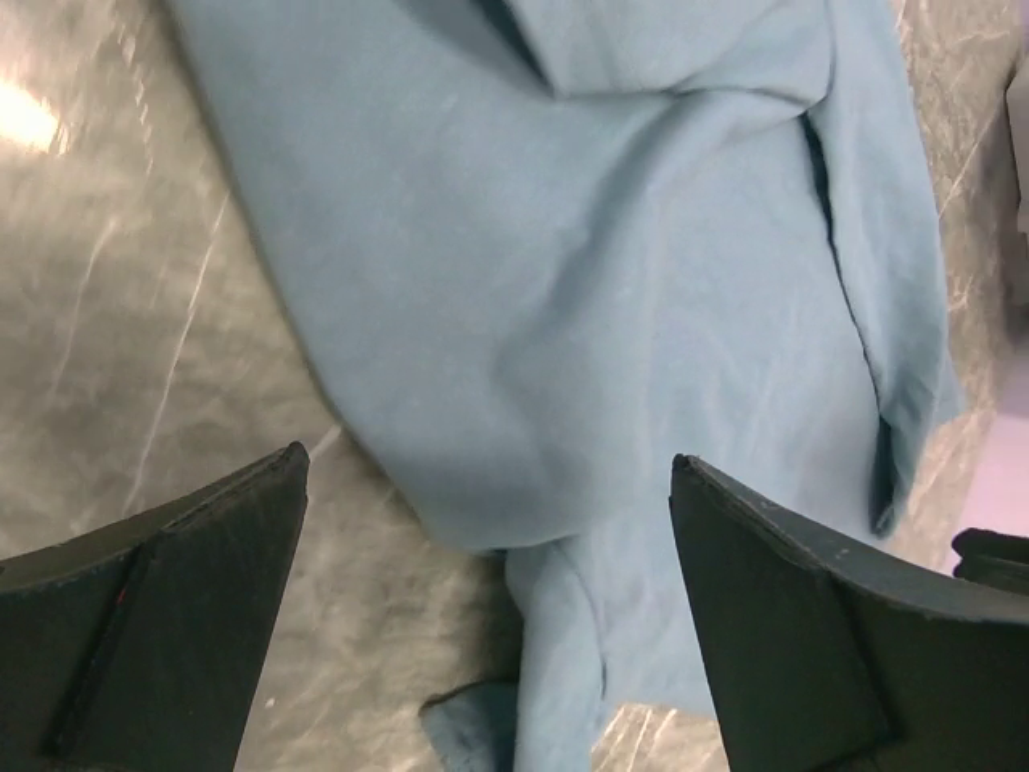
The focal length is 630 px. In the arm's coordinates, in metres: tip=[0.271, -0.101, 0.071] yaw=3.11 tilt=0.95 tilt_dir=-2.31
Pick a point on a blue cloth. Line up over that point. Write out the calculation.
Blue cloth: at (584, 242)
Where the gripper would land: (364, 415)
Error right in the picture ≈ 0.082 m
Error up in the picture ≈ 0.053 m
Picture right, in the arm's axes = (cos(yaw), sin(yaw)) = (cos(3.11), sin(3.11)) = (-1.000, 0.032)
Picture up, in the arm's axes = (-sin(yaw), cos(yaw)) = (-0.032, -1.000)
Move = error right × picture right + error up × picture up = 0.082 × (-1.000, 0.032) + 0.053 × (-0.032, -1.000) = (-0.084, -0.050) m
Goal = tip + move = (0.271, -0.101) + (-0.084, -0.050) = (0.187, -0.151) m
Distance to move = √((-0.084)² + (-0.050)²) = 0.098 m
Lined up before the move (within 0.02 m)? 0.098 ≥ 0.02, so no
